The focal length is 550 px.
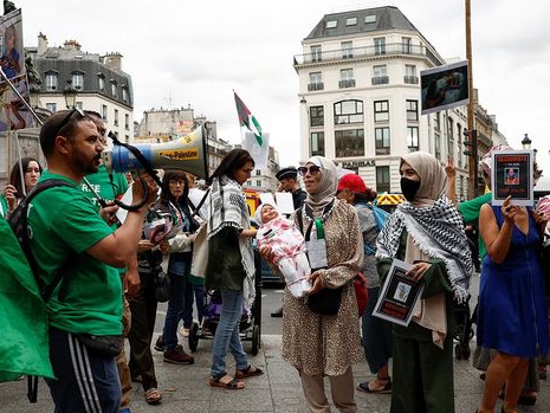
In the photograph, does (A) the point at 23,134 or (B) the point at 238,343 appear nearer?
(B) the point at 238,343

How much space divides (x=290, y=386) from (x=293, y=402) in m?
0.41

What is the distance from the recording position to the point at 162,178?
5.39 m

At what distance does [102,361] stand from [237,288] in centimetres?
252

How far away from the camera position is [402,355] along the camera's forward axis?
355 centimetres

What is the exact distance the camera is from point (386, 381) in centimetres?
478

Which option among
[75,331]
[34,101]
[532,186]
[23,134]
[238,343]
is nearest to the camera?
[75,331]

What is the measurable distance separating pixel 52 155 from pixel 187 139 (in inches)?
25.0

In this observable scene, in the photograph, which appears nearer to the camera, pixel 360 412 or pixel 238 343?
pixel 360 412

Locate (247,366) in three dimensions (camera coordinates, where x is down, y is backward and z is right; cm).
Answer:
(147, -506, -25)

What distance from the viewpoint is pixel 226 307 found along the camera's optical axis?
16.0ft

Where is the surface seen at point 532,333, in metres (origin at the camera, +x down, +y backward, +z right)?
(0.84, -3.67, 1.72)

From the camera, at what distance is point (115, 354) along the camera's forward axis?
231cm

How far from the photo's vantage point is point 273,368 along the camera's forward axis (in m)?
5.35

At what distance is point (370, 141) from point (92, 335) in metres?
54.2

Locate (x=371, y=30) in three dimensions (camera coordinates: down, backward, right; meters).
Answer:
(-19.09, -59.49, 10.50)

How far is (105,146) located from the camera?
257 cm

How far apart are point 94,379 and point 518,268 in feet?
9.29

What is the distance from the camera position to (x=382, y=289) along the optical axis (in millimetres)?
3511

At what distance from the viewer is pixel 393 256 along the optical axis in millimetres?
3647

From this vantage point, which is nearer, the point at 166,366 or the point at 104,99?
the point at 166,366

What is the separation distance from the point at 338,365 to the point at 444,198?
4.27ft

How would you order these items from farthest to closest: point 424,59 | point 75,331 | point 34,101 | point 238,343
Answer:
point 424,59 > point 34,101 > point 238,343 > point 75,331
